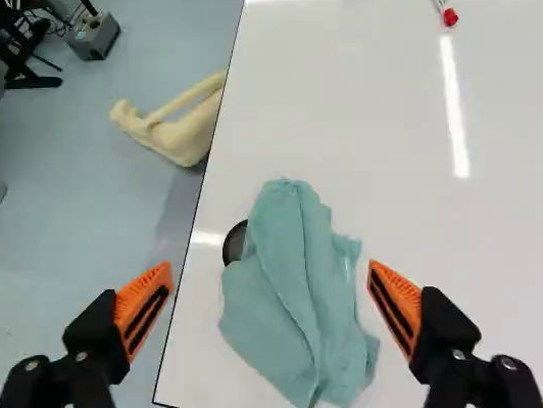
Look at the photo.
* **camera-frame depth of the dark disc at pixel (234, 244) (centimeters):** 31.3
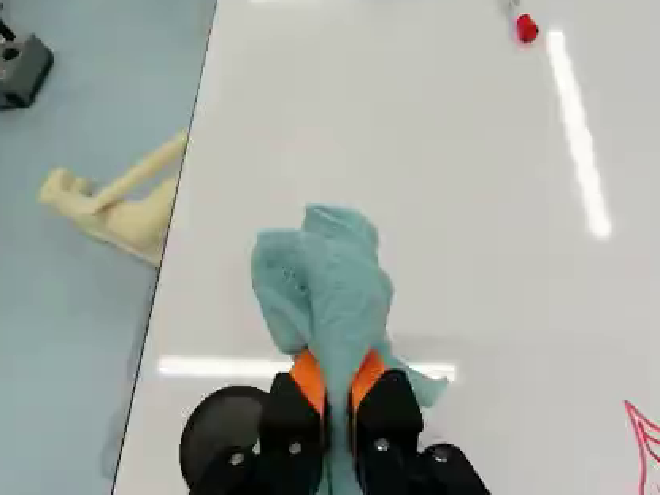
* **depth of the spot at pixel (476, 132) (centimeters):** 39.0
